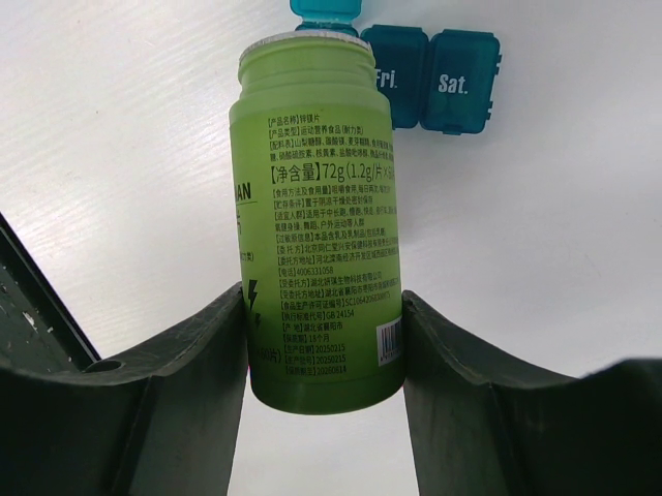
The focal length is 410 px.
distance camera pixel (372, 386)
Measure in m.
0.111
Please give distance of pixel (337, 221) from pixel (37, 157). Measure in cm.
19.5
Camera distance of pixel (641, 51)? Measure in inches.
7.0
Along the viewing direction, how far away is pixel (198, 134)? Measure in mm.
203
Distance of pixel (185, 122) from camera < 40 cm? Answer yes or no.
Yes
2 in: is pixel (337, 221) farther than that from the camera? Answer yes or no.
Yes
